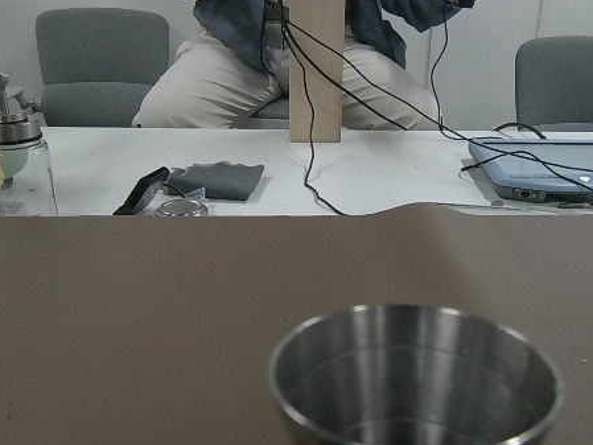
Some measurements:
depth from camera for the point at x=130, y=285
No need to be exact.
41 cm.
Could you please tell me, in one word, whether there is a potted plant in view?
No
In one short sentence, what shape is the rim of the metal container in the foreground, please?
Its rim is round.
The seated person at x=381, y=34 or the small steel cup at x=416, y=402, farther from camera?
The seated person.
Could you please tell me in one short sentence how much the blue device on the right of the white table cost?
I'm afraid the photo doesn't show how much it cost.
